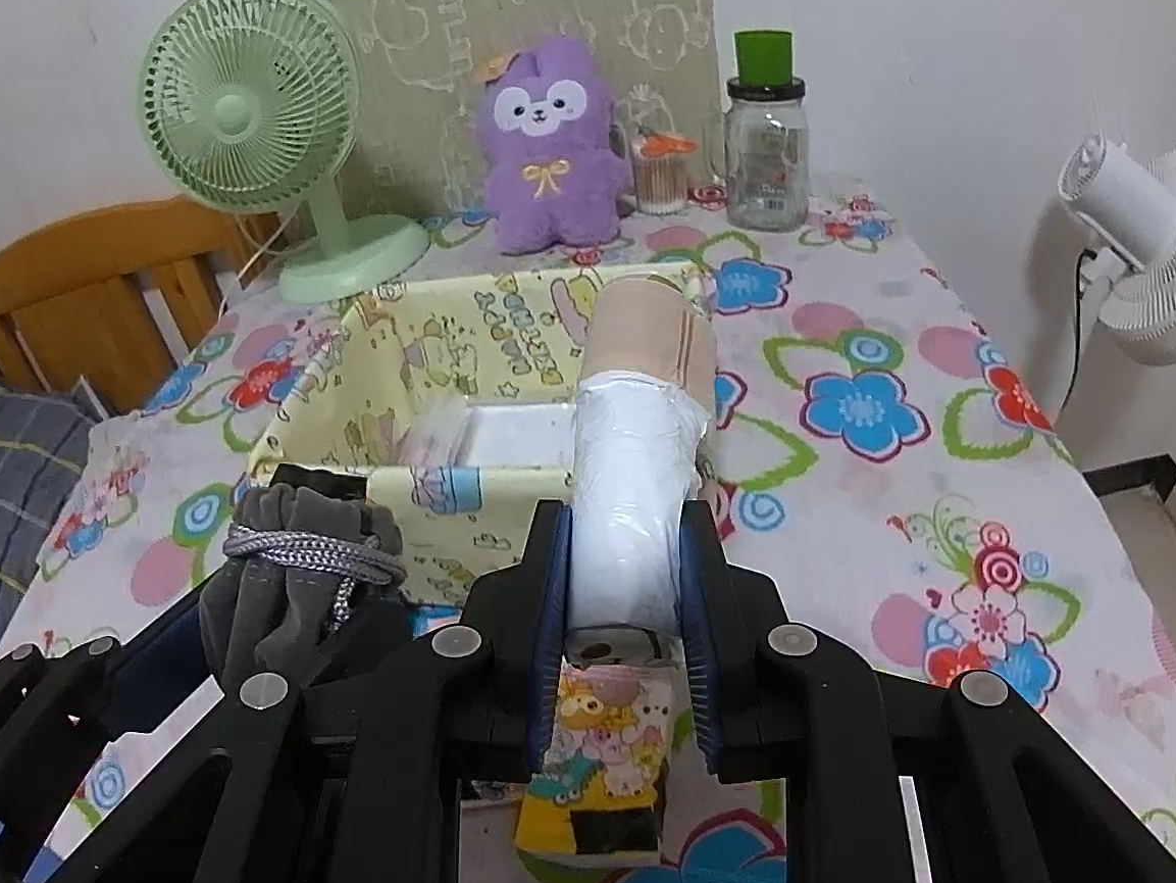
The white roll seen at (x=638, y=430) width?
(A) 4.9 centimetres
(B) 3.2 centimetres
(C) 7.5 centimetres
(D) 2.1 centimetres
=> (D) 2.1 centimetres
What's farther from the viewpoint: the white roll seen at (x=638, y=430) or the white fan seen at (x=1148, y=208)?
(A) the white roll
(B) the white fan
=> (B) the white fan
